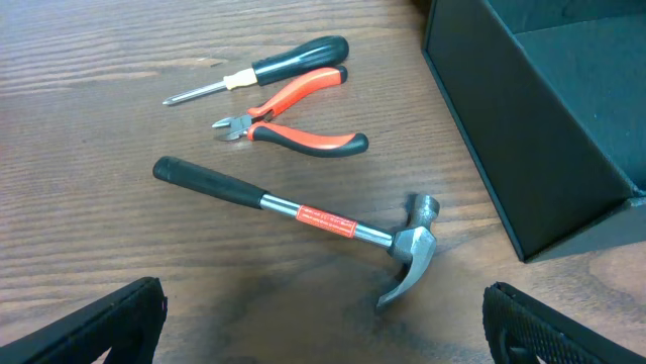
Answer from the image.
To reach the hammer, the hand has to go right.
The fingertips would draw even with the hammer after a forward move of seven centimetres.
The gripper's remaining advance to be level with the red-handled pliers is thirteen centimetres.
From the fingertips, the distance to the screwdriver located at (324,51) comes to twenty-one centimetres.
